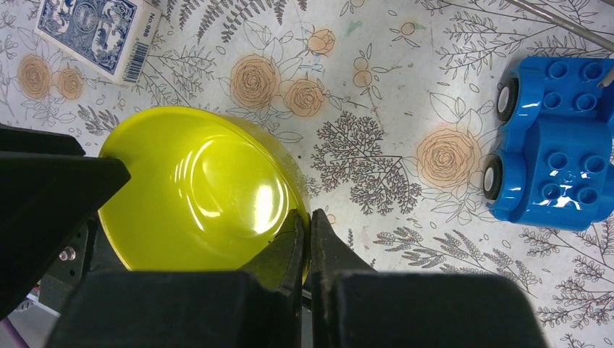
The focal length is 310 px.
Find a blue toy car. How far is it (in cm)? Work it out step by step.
Location: (549, 173)
Endpoints: (548, 57), (548, 226)
Apparent span = 226 − 57 = 169 px
True span ≈ 9.3 cm
Distance from the camera = focal length × true span ÷ apparent span = 310 × 9.3 ÷ 169 = 17.1 cm
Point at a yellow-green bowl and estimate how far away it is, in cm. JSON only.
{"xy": [210, 195], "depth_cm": 18.2}
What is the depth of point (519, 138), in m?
0.18
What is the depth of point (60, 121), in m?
0.28
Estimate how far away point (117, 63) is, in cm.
23.7
